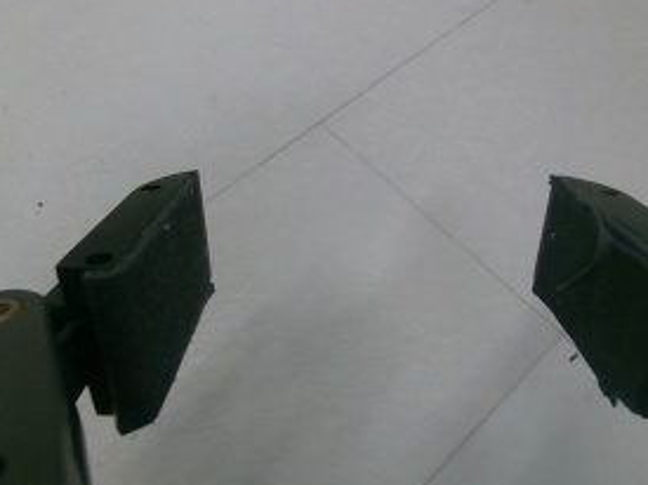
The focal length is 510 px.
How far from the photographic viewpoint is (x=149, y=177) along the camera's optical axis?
0.497 ft

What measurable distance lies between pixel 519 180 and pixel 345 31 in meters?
0.080

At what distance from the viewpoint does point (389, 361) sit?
0.125m

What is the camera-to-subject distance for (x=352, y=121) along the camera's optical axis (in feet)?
0.527

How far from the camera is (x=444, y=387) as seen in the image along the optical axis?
122 mm

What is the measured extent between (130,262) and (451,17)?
6.02 inches

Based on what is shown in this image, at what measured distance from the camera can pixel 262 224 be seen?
0.144 metres

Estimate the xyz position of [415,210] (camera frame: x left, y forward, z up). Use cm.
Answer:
(-2.6, 14.5, 0.9)

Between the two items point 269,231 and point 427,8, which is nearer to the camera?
point 269,231

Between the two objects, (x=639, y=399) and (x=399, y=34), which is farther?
(x=399, y=34)

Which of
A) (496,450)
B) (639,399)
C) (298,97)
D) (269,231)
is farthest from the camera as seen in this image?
(298,97)

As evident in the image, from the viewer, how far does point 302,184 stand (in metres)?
0.150

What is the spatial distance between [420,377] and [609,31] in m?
0.143

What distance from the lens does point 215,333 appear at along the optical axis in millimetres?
129

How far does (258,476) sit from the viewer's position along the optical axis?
11.3cm

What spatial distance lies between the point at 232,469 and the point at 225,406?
0.014 meters

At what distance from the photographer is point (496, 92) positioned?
0.165 meters

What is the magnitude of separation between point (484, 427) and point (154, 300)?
0.265ft

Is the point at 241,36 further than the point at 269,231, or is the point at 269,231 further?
the point at 241,36

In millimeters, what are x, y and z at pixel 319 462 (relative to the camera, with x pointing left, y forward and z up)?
(1, 115, -50)

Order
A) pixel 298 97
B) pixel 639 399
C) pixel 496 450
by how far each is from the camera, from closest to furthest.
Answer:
pixel 639 399 → pixel 496 450 → pixel 298 97

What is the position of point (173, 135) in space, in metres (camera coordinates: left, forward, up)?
(0.046, 0.159, 0.033)

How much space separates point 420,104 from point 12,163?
0.125 meters
